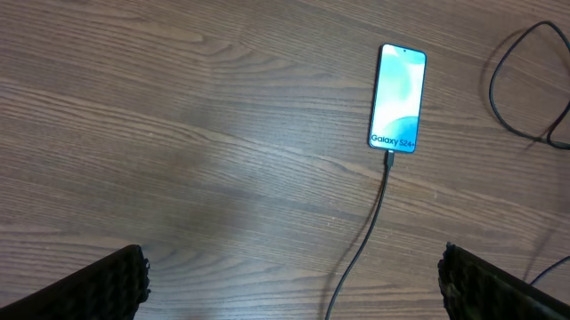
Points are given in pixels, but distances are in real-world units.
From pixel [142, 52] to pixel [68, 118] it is 4.8 in.
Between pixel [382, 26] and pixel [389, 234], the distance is 12.4 in.
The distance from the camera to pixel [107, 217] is 14.2 in.
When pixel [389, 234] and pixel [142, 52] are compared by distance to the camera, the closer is pixel [142, 52].
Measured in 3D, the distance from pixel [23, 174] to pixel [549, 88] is 31.5 in.
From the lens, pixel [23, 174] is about 13.6 in away.
